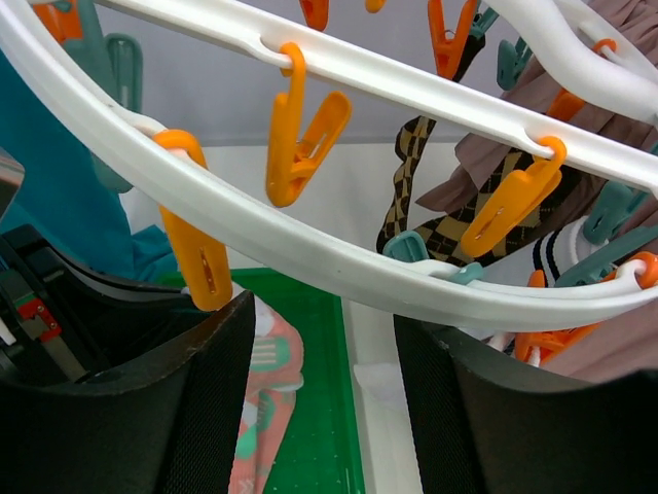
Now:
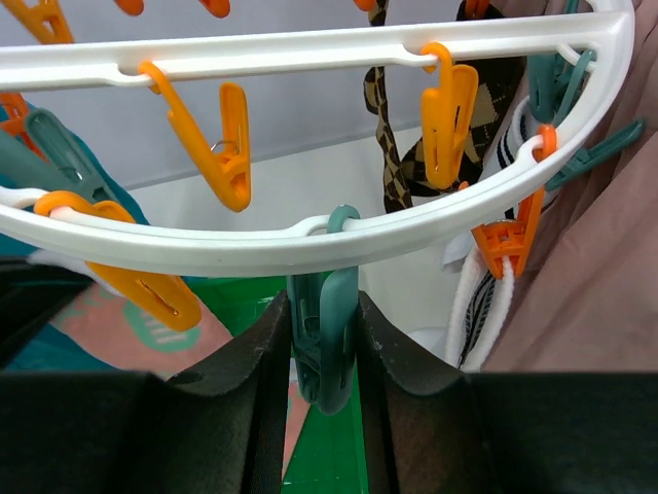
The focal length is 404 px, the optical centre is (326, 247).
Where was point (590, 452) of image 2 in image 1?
on the gripper
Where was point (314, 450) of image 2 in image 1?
[296, 455]
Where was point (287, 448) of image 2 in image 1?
[270, 453]
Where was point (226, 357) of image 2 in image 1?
on the gripper
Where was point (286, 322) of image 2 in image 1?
on the gripper
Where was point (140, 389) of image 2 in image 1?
on the gripper
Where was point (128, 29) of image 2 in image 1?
out of view
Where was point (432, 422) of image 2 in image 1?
on the gripper
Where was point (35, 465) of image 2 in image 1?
on the gripper
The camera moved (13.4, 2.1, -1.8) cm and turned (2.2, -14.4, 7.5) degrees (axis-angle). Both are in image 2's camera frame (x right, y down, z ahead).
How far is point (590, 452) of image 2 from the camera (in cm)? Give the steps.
Match in image 1: it moves with the camera, so can't triangulate
Depth ~ 3.0 cm
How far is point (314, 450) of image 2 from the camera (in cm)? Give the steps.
Match in image 1: (296, 455)
Lens distortion: small
Corrected for the turn = (296, 455) rotated by (-2.2, 14.4, -7.5) degrees = (429, 475)
Disparity in x = 429 - 314 = 115 px
Pixels from centre = 429 - 326 = 103 px
Depth = (focal length * move right - pixels from centre * move ahead) / disparity = (404 * 13.4 - 103 * (-1.8)) / 115 = (5413.6 - (-185.4)) / 115 = 5599 / 115 = 48.7 cm
